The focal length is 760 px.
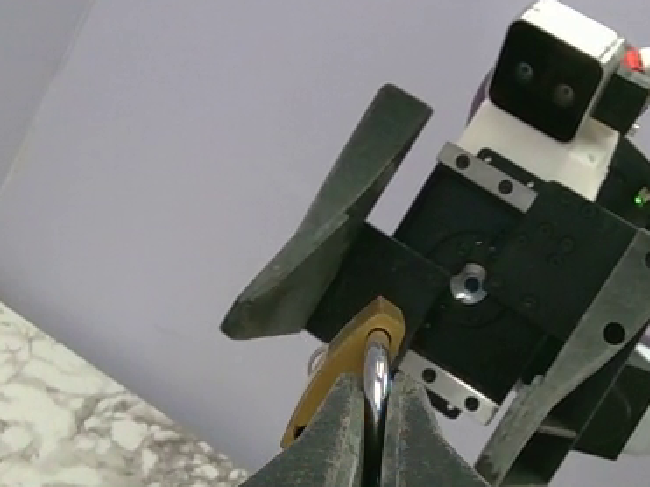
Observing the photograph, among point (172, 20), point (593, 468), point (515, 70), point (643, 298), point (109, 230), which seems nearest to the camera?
point (643, 298)

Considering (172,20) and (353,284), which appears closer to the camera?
(353,284)

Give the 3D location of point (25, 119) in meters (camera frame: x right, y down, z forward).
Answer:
(-0.344, -0.142, 0.943)

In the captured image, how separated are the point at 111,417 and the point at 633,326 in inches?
28.31

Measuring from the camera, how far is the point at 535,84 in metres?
0.29

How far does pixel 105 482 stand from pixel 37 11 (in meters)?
0.50

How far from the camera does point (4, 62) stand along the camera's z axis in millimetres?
853

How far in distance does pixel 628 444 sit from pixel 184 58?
2.205 feet

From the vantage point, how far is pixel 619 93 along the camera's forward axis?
0.28 metres

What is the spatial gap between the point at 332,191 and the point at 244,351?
67.1 cm

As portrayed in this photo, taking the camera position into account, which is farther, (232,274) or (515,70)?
(232,274)

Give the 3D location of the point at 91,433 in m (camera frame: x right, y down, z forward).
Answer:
(-0.242, 0.201, 0.821)

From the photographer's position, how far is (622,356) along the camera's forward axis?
260 mm

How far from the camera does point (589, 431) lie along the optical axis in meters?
0.36

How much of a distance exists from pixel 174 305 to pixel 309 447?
85.2 cm

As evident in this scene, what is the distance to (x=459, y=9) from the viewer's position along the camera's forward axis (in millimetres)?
789

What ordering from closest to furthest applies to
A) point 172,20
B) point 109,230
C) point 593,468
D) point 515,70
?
point 515,70 < point 593,468 < point 172,20 < point 109,230

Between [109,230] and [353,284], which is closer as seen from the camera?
[353,284]

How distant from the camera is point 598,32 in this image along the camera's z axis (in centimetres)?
28.1

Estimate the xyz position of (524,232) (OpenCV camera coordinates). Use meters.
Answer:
(0.077, -0.004, 0.284)

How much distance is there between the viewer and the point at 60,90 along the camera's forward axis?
3.085 feet

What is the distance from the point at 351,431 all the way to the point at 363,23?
0.76 meters

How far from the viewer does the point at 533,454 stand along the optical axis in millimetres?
264
